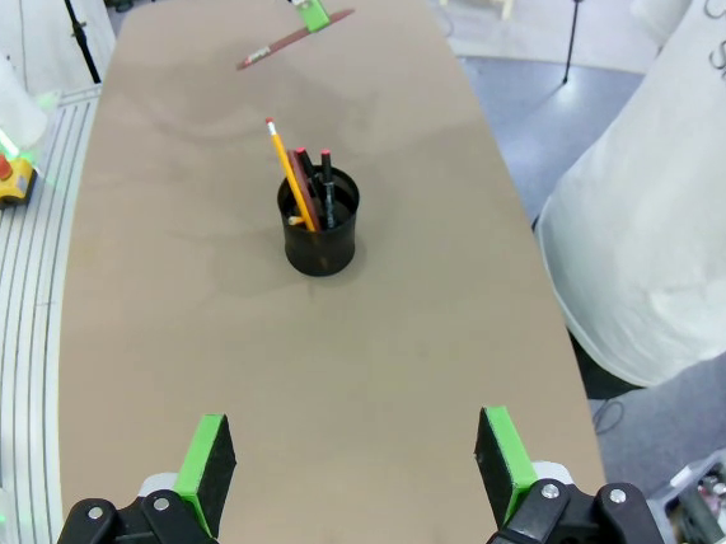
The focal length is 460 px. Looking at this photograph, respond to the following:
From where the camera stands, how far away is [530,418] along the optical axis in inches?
18.30

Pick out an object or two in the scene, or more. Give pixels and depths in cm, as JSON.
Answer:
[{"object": "holder", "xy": [318, 238], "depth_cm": 45.6}]

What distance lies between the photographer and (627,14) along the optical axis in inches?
109.65

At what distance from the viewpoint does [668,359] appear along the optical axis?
524 mm

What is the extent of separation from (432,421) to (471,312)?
133 millimetres

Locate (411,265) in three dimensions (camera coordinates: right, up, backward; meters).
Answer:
(0.056, 0.008, -0.539)

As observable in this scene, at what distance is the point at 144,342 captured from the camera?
0.47 metres

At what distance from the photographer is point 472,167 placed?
614 millimetres

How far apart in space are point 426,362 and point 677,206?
1.063 ft

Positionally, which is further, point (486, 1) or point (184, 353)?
point (486, 1)

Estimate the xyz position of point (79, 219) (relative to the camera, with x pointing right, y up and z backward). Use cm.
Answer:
(-38.0, 7.4, -53.9)

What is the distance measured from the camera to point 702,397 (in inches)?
56.53

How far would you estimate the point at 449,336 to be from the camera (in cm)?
50.3

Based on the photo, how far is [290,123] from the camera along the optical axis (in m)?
0.63

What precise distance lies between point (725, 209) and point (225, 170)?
1.932 ft

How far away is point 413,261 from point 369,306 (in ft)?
0.26

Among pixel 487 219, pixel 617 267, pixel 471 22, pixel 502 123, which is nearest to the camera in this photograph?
pixel 617 267

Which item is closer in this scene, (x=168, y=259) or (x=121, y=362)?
(x=121, y=362)
